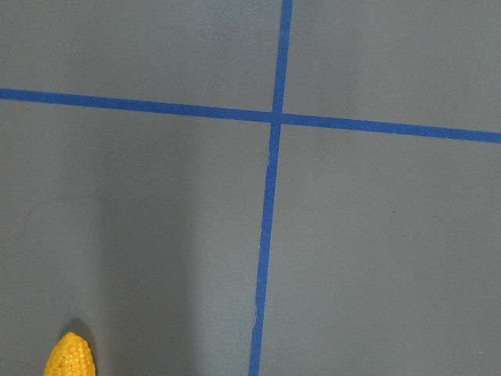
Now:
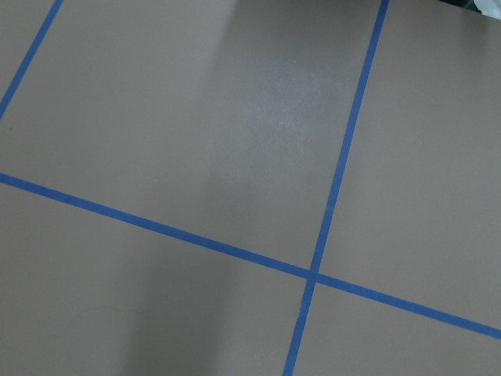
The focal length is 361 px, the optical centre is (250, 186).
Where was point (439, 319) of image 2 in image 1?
[425, 135]
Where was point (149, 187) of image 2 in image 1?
[63, 56]
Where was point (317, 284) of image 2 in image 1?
[283, 125]
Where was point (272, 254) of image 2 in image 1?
[225, 103]
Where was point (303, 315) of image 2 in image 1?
[273, 162]
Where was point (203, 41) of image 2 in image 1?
out of view
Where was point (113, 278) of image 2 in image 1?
[55, 167]
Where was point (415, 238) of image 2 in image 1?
[390, 48]
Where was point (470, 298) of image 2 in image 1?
[458, 105]
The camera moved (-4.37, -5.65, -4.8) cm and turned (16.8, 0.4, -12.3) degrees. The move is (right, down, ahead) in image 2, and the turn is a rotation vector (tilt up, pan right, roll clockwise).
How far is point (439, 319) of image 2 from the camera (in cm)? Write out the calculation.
Match in image 1: (425, 135)
Lens distortion: small
Corrected for the turn = (425, 135) rotated by (-16.8, -0.4, 12.3) degrees = (420, 280)
Parallax in y = 280 - 319 = -39 px
Pixels from centre = 280 - 186 = 94 px
Depth = (focal length · move down - pixels from centre · move ahead) / parallax = (361 · (-5.65) - 94 · (-4.8)) / (-39) = (-2039.65 - (-451.2)) / (-39) = -1588.45 / (-39) = 40.7 cm
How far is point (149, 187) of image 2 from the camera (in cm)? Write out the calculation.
Match in image 1: (63, 56)
Lens distortion: small
Corrected for the turn = (63, 56) rotated by (-16.8, -0.4, 12.3) degrees = (92, 132)
Parallax in x = 92 - 149 = -57 px
Pixels from centre = 92 - 250 = -158 px
Depth = (focal length · move right - pixels from centre · move ahead) / parallax = (361 · (-4.37) - (-158) · (-4.8)) / (-57) = (-1577.57 - 758.4) / (-57) = -2335.97 / (-57) = 41.0 cm
